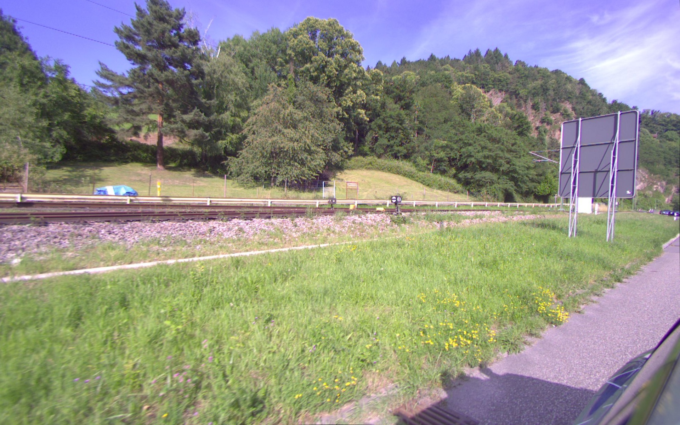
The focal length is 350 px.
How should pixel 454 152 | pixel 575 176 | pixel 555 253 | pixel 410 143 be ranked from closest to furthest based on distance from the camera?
pixel 555 253, pixel 575 176, pixel 454 152, pixel 410 143

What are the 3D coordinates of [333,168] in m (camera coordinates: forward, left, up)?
(59.47, 0.33, 6.59)

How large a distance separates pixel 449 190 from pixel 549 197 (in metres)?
34.4

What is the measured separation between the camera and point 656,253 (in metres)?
11.2

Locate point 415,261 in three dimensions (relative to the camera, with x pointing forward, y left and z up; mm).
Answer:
(6830, -1555, -990)

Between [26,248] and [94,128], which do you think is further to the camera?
[94,128]

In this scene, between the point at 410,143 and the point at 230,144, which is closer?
the point at 230,144

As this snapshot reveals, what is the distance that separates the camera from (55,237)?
6373mm

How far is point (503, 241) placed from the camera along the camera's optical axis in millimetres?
10447

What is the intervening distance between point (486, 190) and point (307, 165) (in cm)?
2961

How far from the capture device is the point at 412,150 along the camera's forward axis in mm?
70400

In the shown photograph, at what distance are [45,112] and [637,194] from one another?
42.1m

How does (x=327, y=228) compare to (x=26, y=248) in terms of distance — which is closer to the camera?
(x=26, y=248)

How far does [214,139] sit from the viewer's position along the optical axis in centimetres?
4070

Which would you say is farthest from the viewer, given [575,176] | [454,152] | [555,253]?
[454,152]

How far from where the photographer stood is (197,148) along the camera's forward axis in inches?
1544

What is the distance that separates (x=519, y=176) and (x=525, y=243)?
5563 centimetres

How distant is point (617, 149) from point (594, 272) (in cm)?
840

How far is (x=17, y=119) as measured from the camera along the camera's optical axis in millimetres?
23073

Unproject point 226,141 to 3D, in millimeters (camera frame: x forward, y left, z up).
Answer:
(40408, 12555, 7385)

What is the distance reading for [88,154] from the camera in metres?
36.6

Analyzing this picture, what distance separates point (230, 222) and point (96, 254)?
3751 mm

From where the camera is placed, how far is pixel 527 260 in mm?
7804
